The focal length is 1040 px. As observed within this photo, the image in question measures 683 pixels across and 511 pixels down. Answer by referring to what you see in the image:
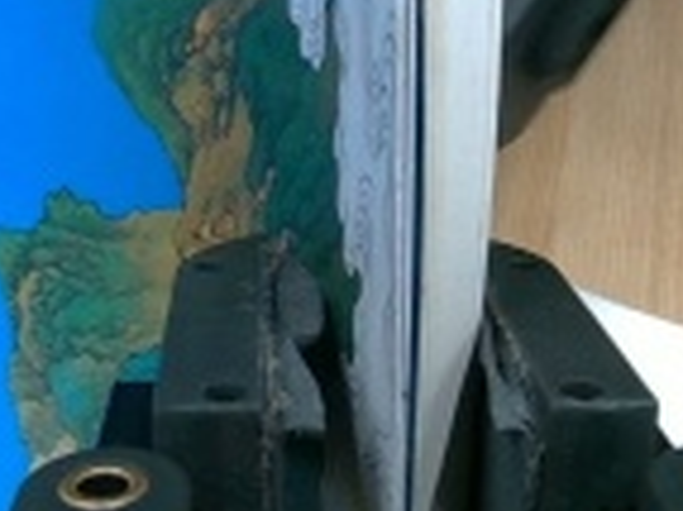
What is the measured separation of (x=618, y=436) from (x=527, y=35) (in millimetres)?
79

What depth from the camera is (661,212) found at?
0.670 ft

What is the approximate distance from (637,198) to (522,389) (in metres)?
0.130

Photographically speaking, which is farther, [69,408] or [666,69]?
[666,69]

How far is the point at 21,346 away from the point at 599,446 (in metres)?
0.092

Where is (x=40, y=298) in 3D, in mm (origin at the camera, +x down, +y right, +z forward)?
(6, -44, 150)

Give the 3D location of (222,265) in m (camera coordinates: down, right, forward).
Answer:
(0.001, -0.012, 0.107)

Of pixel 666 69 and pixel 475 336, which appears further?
pixel 666 69

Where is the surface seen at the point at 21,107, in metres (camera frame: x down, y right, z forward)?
(-0.025, -0.054, 0.175)

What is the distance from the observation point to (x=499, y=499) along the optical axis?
0.087 m

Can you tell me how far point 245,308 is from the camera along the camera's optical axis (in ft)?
0.316

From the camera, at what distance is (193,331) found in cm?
9.2

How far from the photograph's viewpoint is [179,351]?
88 mm

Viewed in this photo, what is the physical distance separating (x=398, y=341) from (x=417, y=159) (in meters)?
0.016

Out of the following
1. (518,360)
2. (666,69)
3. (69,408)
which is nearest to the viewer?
(518,360)

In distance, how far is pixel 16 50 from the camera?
18.2 centimetres

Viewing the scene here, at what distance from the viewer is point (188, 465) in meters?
0.079

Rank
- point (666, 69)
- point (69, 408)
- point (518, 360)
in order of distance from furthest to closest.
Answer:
point (666, 69) > point (69, 408) > point (518, 360)

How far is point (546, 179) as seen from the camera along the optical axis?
0.689 ft

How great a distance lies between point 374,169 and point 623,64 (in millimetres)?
151

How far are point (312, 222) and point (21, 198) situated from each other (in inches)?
2.90

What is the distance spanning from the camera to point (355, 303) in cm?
9.8

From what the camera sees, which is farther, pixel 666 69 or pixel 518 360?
pixel 666 69
